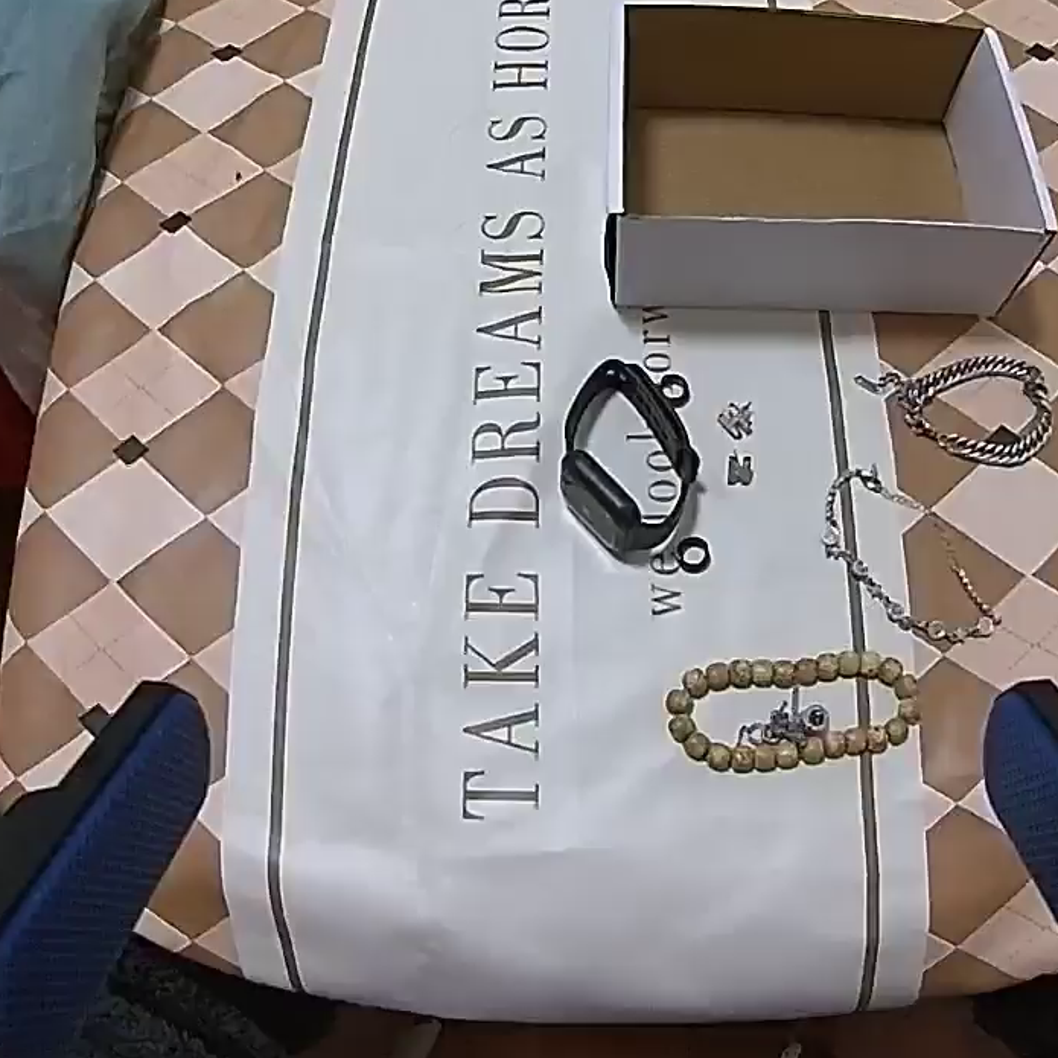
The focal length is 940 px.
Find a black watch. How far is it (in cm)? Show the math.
Pixel: (600, 503)
Edges: (571, 510), (677, 412)
Apparent size = sqrt((677 - 571)^2 + (510 - 412)^2) = 144 px
Actual size ≈ 5.8 cm
Depth = focal length * actual size / apparent size = 940 * 5.8 / 144 = 37.9 cm
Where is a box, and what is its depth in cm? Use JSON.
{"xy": [795, 159], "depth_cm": 42.9}
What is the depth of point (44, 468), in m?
0.371
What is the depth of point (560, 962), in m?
0.300
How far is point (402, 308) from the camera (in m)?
0.401
